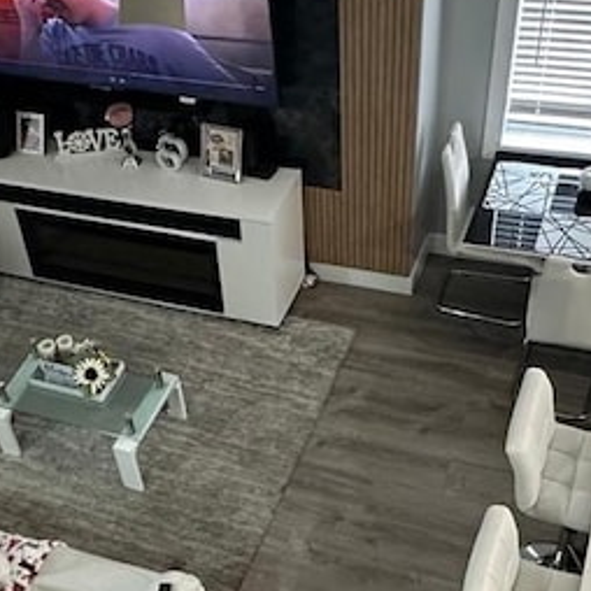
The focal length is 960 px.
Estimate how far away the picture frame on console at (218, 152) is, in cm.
437.1
